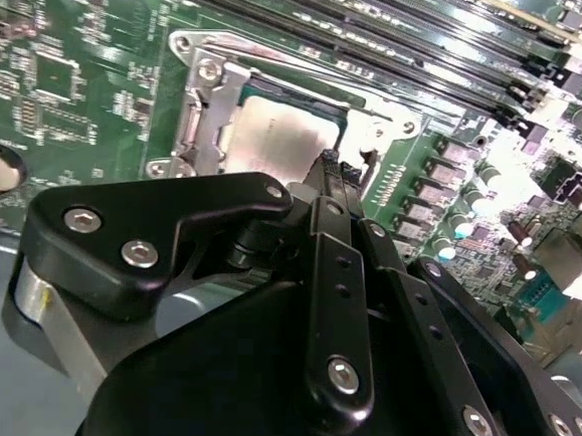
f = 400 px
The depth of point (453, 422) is 2.5 in.
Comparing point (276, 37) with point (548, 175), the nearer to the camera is point (276, 37).
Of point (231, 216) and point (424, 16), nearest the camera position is point (231, 216).
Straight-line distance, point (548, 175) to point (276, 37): 5.2 in.
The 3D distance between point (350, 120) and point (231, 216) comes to 3.0 in.
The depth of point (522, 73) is 5.7 in.
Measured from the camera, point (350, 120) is 5.9 in away.
